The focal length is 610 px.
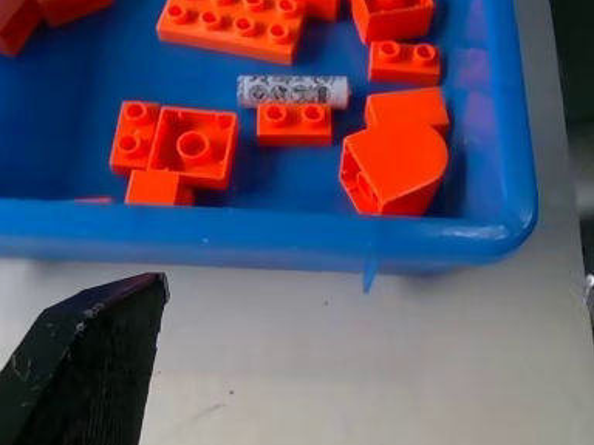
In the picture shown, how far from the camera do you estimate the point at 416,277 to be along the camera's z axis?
0.723ft

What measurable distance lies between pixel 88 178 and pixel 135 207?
7.3 centimetres

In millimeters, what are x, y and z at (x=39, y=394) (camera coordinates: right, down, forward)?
(-26, 18, 62)

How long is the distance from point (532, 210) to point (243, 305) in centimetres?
10.1

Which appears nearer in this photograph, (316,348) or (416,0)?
(316,348)

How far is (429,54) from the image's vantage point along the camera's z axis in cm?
25.1

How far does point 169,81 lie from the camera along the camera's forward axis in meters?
0.253

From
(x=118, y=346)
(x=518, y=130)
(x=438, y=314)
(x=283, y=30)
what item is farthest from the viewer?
(x=283, y=30)

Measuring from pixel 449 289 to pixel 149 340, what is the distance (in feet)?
0.490

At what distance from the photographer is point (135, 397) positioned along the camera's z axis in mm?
85

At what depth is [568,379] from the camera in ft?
0.675

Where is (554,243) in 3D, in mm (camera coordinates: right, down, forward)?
(98, 8, 227)

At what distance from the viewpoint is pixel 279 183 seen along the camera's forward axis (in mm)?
235

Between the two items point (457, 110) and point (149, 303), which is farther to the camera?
point (457, 110)

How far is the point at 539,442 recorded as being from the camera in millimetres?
197

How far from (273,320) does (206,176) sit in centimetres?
5.6

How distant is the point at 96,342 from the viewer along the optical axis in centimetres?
7.3

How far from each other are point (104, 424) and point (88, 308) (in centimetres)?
1.4

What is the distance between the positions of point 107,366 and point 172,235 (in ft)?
0.308

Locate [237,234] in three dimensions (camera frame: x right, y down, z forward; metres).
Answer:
(-0.016, 0.003, 0.169)

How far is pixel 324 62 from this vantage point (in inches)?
10.21

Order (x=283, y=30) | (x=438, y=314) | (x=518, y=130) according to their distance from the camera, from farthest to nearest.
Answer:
(x=283, y=30), (x=438, y=314), (x=518, y=130)

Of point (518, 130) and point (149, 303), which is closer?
point (149, 303)
